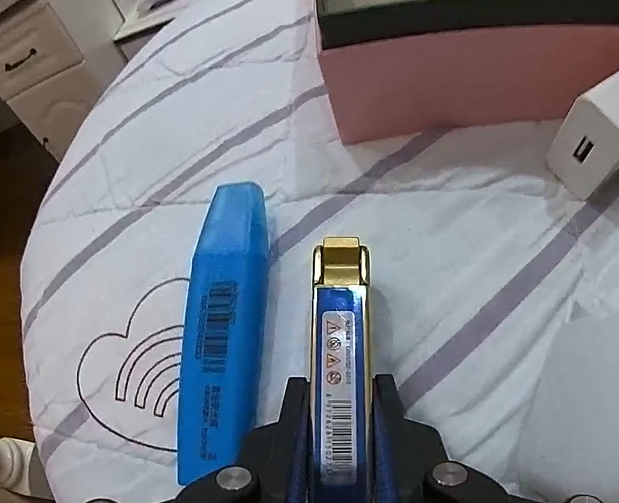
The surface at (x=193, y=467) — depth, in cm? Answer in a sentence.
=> In this image, the depth of the surface at (x=193, y=467) is roughly 11.2 cm.
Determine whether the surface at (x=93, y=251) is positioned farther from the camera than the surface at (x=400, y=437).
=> yes
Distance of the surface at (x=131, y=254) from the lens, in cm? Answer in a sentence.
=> The distance from the camera to the surface at (x=131, y=254) is 17.0 cm.
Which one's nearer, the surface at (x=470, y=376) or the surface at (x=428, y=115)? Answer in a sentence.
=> In this photo, of the surface at (x=470, y=376) and the surface at (x=428, y=115), the one closer to the camera is the surface at (x=470, y=376).
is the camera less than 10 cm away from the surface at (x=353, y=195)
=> no
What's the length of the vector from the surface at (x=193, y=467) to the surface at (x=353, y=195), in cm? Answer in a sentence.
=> The segment joining the surface at (x=193, y=467) and the surface at (x=353, y=195) has a length of 10.5 cm.
